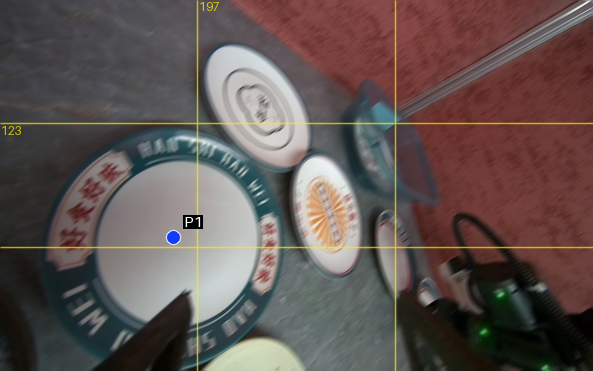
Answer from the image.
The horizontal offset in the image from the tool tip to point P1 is 0.100m to the left.
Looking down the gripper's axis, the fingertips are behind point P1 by 0.078m.
